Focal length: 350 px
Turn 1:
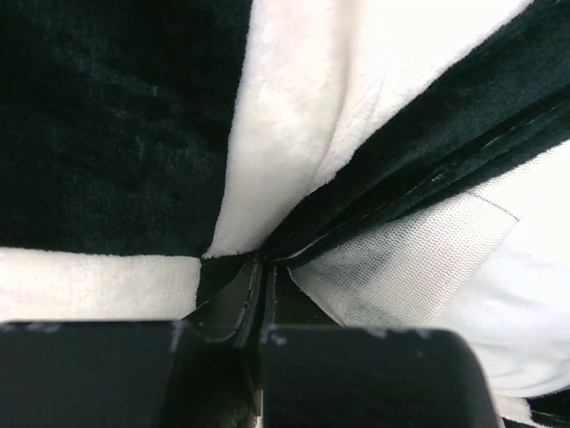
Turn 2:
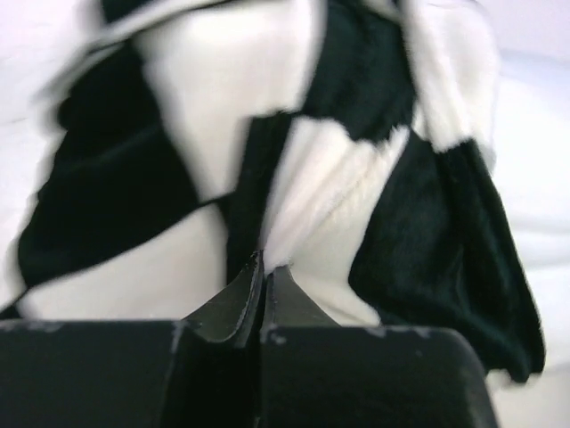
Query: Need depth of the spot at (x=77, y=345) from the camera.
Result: approximately 0.032 metres
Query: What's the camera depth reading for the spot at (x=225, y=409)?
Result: approximately 0.059 metres
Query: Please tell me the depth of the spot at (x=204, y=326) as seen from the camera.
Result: approximately 0.072 metres
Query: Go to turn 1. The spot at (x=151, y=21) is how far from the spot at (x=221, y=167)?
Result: approximately 0.042 metres
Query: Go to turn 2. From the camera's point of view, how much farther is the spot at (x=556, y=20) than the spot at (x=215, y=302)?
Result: approximately 0.386 metres
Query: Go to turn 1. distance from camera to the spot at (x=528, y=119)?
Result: approximately 0.098 metres
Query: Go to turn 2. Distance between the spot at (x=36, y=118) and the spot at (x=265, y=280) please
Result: approximately 0.300 metres
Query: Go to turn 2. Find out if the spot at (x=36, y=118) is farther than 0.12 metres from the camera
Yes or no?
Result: yes
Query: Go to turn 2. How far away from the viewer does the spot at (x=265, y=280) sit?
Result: approximately 0.108 metres
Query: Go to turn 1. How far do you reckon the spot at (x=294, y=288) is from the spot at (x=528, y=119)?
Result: approximately 0.082 metres
